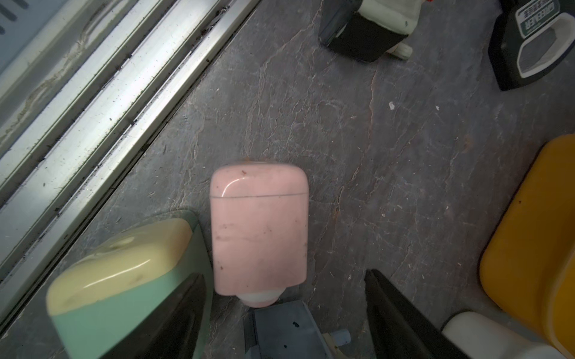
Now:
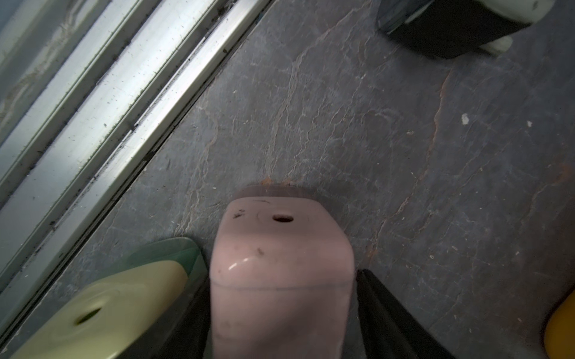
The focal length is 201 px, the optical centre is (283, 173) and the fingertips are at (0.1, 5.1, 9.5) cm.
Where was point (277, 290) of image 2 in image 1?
[257, 197]
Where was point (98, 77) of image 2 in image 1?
[103, 83]
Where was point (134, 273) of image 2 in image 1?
[149, 226]
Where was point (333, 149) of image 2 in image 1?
[296, 131]
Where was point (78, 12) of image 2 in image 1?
[91, 33]
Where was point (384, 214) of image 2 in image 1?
[342, 182]
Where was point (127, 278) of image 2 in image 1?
[144, 229]
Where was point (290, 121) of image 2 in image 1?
[261, 111]
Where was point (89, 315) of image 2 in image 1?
[122, 245]
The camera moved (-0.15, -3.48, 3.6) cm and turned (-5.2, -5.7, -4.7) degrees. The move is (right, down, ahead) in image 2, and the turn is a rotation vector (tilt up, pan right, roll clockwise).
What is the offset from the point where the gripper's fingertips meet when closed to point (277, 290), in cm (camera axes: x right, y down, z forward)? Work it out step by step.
In image 1: (257, 197)
Lens distortion: small
With the camera's turn undone = (257, 197) rotated by (5.2, 5.7, 4.7) degrees = (276, 177)
Parallax in y = 177 - 290 = -113 px
Pixels from centre = 177 - 173 = 4 px
Depth = (focal length * move down - pixels from centre * move ahead) / parallax = (201 * (-3.48) - 4 * 3.6) / (-113) = (-699.48 - 14.4) / (-113) = -713.88 / (-113) = 6.3 cm
Right of the camera: about -0.2 cm
Down from the camera: about 3.4 cm
Offset = (right, down, depth) - fingertips = (-0.2, 3.4, 6.3) - (0.1, 5.1, 9.5) = (-0.3, -1.7, -3.2) cm
Between the fingers? no
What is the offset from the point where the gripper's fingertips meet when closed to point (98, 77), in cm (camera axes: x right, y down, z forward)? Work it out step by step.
In image 1: (103, 83)
Lens distortion: small
With the camera's turn undone = (103, 83) rotated by (5.2, 5.7, 4.7) degrees = (137, 55)
Parallax in x = 137 - 98 = 39 px
Pixels from centre = 137 - 283 = -146 px
Depth = (focal length * move right - pixels from centre * move ahead) / parallax = (201 * (-0.15) - (-146) * 3.6) / 39 = (-30.15 - (-525.6)) / 39 = 495.45 / 39 = 12.7 cm
Right of the camera: about -11.7 cm
Down from the camera: about -5.7 cm
Offset = (right, down, depth) - fingertips = (-11.7, -5.7, 12.7) - (0.1, 5.1, 9.5) = (-11.8, -10.8, 3.2) cm
Between the fingers? no
